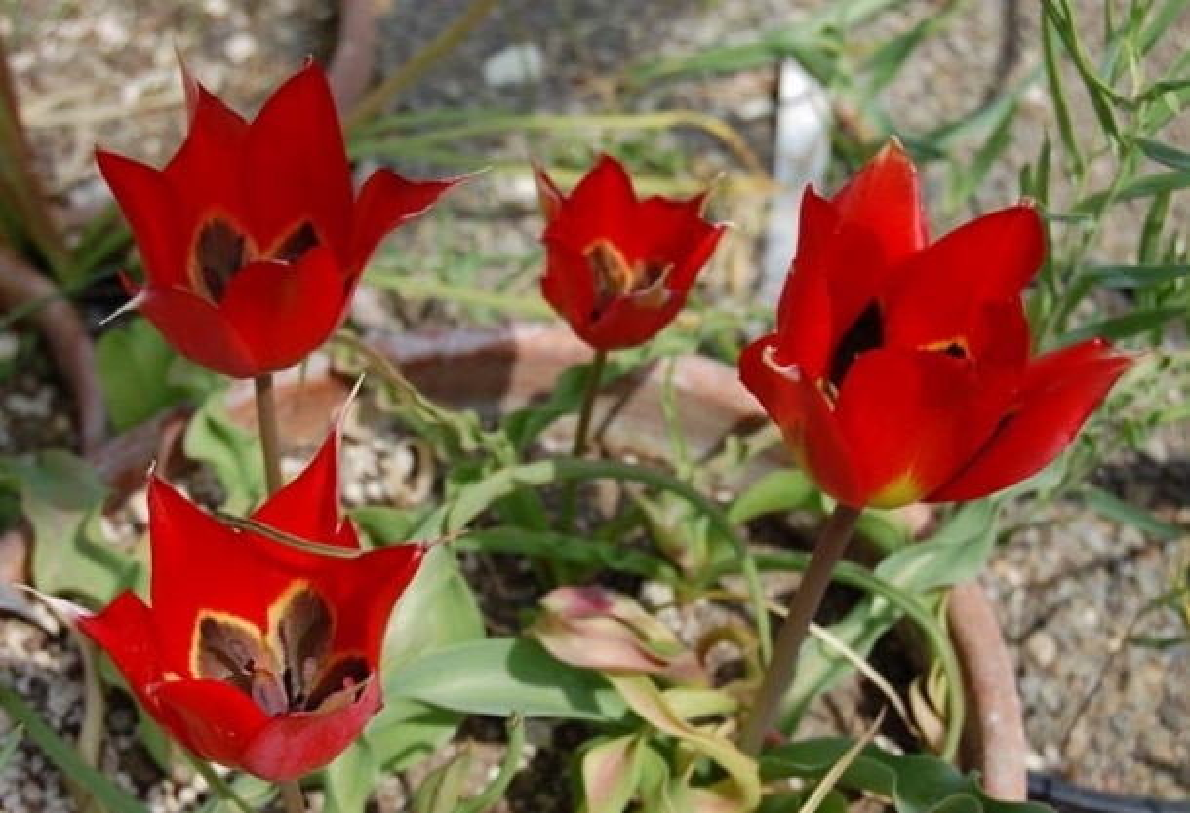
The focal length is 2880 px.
What's the actual width across the white object in background at (793, 170)? (in cm)
Best guess: 2.4 centimeters.
From the camera, how far is the flower stem at (798, 624)? (in cm)
Estimated at 87.5 centimeters.
Estimate the green leaf at (506, 683)'s real width, not how big it looks in the image. (in cm)
I'd say 2.5 centimeters.
open gripper how much for the flower stem at (798, 624)? (in cm)
It measures about 0.8 centimeters.
Given the terracotta pot at (646, 435) and the green leaf at (506, 683), return the one farther from the camera.
The terracotta pot is farther.
How far from the camera would you say the red petal at (1040, 418) is? (in cm)
Maybe 77.8 centimeters.
Now find how far the terracotta pot at (646, 435) is from the white object in background at (793, 170). (in cm)
Approximately 28.5 centimeters.
